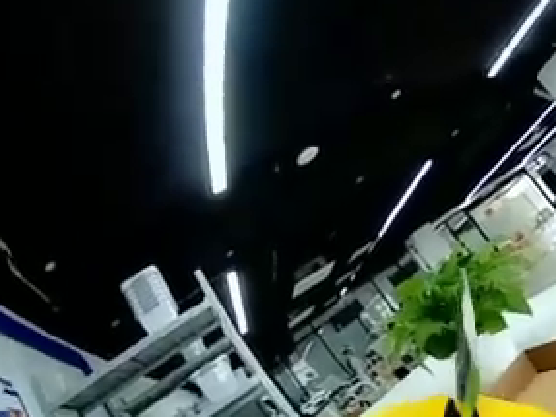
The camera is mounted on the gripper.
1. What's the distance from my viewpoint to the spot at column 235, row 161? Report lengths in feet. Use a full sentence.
The spot at column 235, row 161 sits 10.7 feet from the camera.
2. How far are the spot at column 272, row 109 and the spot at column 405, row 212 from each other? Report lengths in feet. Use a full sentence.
Between the spot at column 272, row 109 and the spot at column 405, row 212, the distance is 8.5 feet.
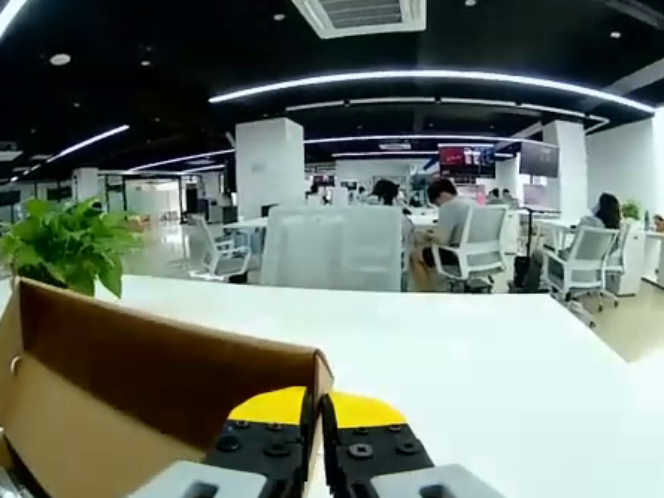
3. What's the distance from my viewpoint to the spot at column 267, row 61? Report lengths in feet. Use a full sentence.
The spot at column 267, row 61 sits 9.6 feet from the camera.
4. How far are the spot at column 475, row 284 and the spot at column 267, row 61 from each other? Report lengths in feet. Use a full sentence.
Between the spot at column 475, row 284 and the spot at column 267, row 61, the distance is 10.0 feet.
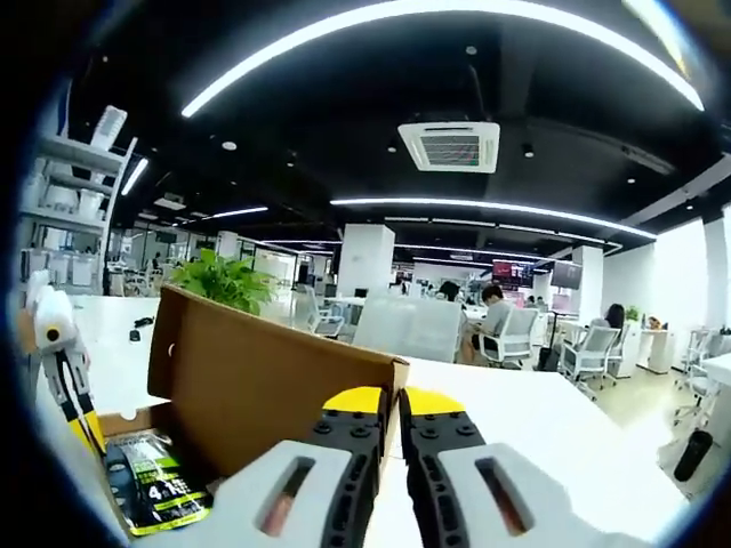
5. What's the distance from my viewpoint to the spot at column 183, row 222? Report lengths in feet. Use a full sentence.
The spot at column 183, row 222 sits 14.5 feet from the camera.
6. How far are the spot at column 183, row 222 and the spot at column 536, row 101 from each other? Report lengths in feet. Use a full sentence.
Between the spot at column 183, row 222 and the spot at column 536, row 101, the distance is 23.5 feet.
